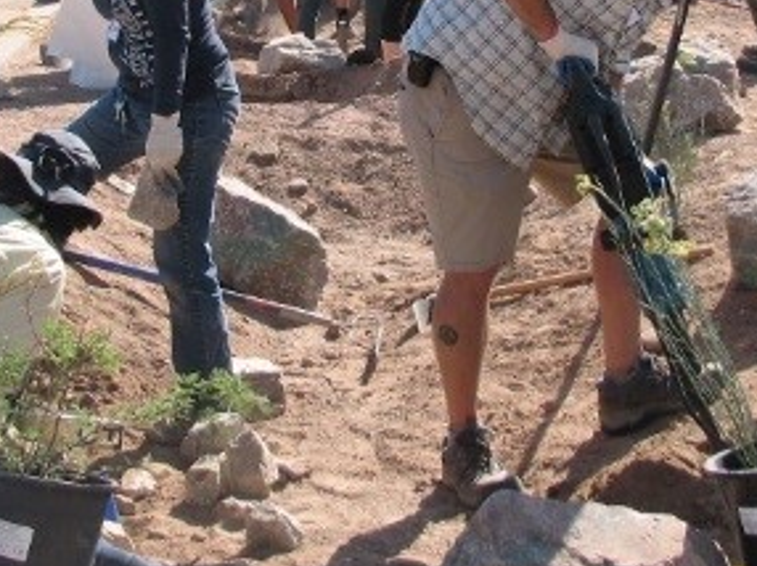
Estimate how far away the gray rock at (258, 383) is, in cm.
727.7
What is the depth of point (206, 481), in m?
6.31
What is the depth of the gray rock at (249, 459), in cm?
639.1
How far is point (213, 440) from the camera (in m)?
6.60
